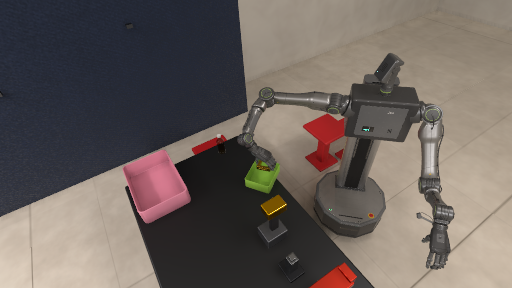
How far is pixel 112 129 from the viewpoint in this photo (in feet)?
9.211

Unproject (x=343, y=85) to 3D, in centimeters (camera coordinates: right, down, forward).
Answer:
(128.9, -86.1, 403.3)

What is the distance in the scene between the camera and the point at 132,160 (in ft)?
10.360

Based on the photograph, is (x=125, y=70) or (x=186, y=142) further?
(x=186, y=142)

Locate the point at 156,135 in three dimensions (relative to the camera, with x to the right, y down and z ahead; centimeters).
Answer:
(-114.0, -9.7, 313.8)

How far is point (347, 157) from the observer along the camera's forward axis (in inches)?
84.87

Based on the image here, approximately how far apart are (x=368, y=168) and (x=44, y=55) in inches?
106.64

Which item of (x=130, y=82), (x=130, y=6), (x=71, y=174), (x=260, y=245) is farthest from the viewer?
(x=71, y=174)

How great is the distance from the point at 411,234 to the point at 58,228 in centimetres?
319.8

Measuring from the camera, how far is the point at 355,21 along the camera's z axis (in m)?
4.767

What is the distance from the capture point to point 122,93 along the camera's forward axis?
104.34 inches

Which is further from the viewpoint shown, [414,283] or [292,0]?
[292,0]

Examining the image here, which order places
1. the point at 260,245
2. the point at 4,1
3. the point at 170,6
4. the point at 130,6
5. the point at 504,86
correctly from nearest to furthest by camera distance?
the point at 260,245, the point at 4,1, the point at 130,6, the point at 170,6, the point at 504,86

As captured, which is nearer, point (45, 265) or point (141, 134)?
point (45, 265)

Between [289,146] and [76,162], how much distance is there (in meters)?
2.266

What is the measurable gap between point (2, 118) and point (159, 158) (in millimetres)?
1392

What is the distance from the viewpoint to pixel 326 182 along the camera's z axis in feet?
8.112

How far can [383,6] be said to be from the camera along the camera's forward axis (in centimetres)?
493.6

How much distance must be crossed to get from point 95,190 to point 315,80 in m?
3.241

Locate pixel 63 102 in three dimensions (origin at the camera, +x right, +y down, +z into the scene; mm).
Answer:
(-1697, -366, 2415)

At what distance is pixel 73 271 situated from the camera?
7.467 feet

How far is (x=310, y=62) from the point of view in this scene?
4.573 m

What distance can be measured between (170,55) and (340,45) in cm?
336.3
